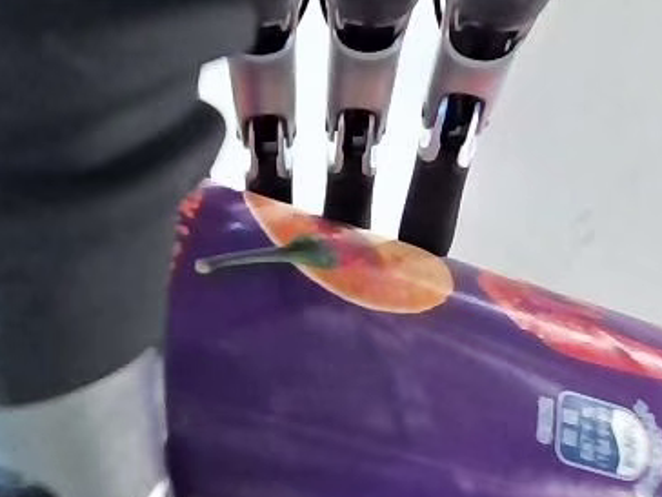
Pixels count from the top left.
What's the range from the camera to point (322,281)? In inches, please. Round it. Format: JSON Answer: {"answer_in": 4}
Taking depth into account, what's the distance between point (377,17) and point (86,239)? In inches, please. Round it. Format: JSON Answer: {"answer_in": 3}
So how far away from us is point (86,239) in this picture? In inches, please. Round it. Format: JSON Answer: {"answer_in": 2}
For this image, is the purple can near (475,419) less than 2.3 inches away from the camera? Format: JSON Answer: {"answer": false}
What's the depth to point (377,17)? In inches, please. Round it. Format: JSON Answer: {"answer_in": 4}
Between the purple can near (475,419) and point (364,288), what's the distance? In inches, please. Round it. Format: JSON Answer: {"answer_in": 1}
Give me the depth of point (644,470). In inches, please. Round it. Format: JSON Answer: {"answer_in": 4}
Calculate the distance from point (644,470) to point (322,281). In inches, please. Round it. Format: JSON Answer: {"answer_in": 2}
